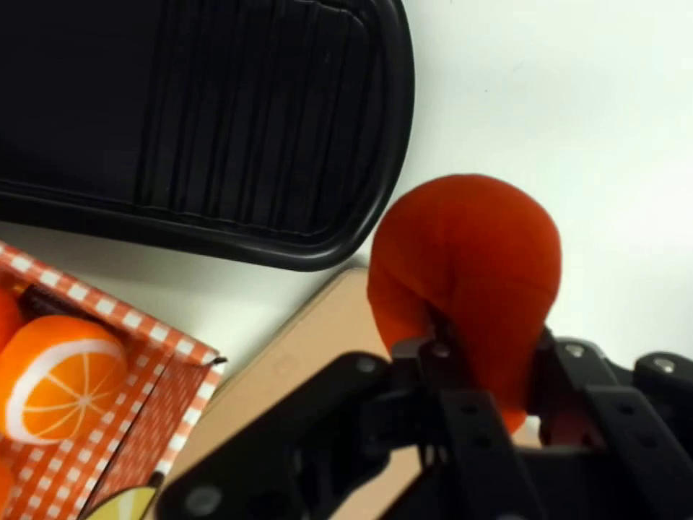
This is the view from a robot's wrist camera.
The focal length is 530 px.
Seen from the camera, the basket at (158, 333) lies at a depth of 20.9 cm.
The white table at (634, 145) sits 29.9 cm from the camera.
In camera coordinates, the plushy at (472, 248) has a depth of 13.6 cm.
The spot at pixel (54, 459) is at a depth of 29.3 cm.
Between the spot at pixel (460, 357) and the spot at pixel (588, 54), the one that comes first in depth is the spot at pixel (460, 357).
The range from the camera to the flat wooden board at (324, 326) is 29.1 cm.
